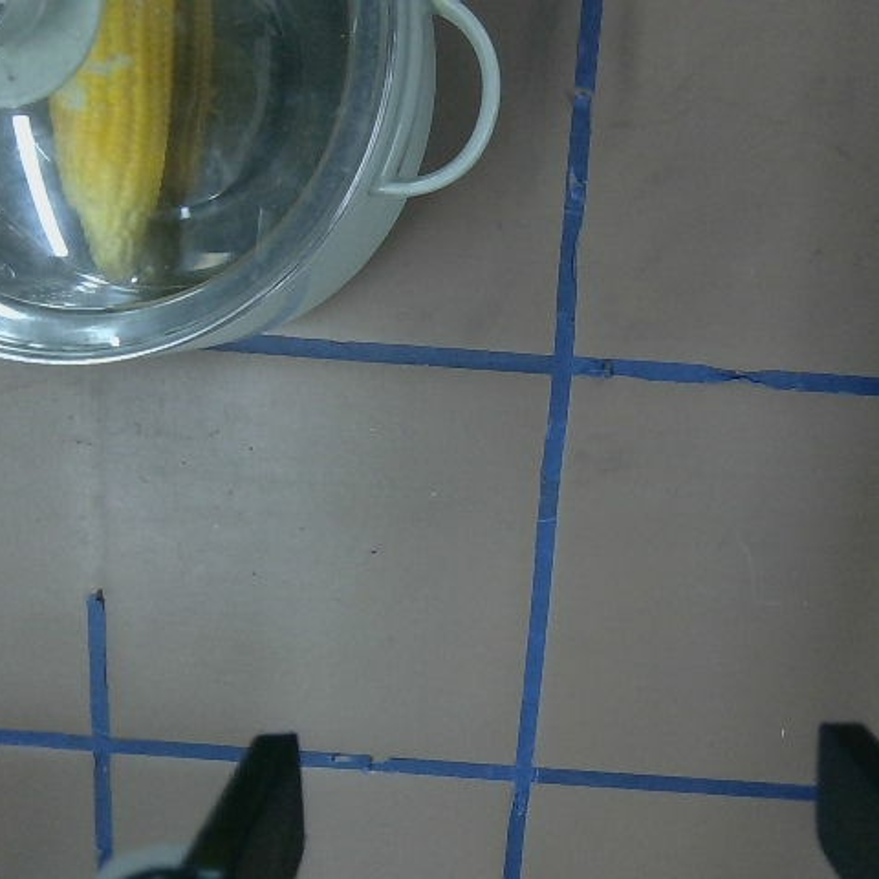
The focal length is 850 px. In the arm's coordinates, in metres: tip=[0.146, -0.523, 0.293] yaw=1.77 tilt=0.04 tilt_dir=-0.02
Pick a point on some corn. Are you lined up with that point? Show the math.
Corn: pixel (110, 114)
Where the gripper would land: (519, 462)
Offset right in the picture ~ -0.160 m
Offset up in the picture ~ 0.160 m
Picture right, in the arm's axes = (cos(yaw), sin(yaw)) = (cos(1.77), sin(1.77)) = (-0.198, 0.980)
Picture up, in the arm's axes = (-sin(yaw), cos(yaw)) = (-0.980, -0.198)
Move = offset right * picture right + offset up * picture up = -0.160 * (-0.198, 0.980) + 0.160 * (-0.980, -0.198) = (-0.125, -0.188) m
New position = tip + move = (0.146, -0.523) + (-0.125, -0.188) = (0.021, -0.711) m
Distance to move = sqrt((-0.125)**2 + (-0.188)**2) = 0.226 m
Lined up (within 0.02 m)? 0.226 >= 0.02, so no
